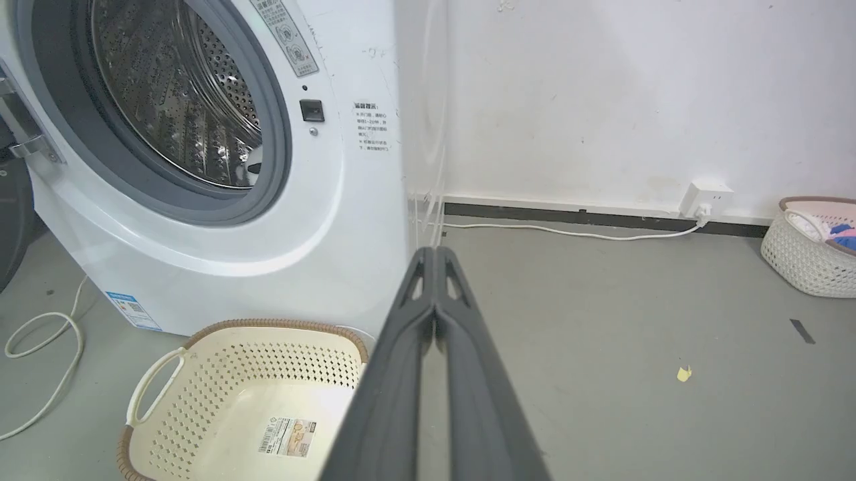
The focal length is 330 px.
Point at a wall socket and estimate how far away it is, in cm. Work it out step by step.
Pixel: (709, 192)
Edges: (683, 198), (730, 201)
Span in the image = sqrt((730 - 683)^2 + (201 - 198)^2) = 47 px
Real span: about 11.2 cm
Distance from the camera = focal length * real span / span in the image = 330 * 11.2 / 47 = 78.6 cm
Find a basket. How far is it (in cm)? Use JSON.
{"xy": [242, 418], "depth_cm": 54.0}
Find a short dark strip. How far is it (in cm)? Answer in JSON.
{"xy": [456, 209], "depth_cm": 97.5}
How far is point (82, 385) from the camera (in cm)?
59.3
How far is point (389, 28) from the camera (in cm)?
26.2
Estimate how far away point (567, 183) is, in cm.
87.6
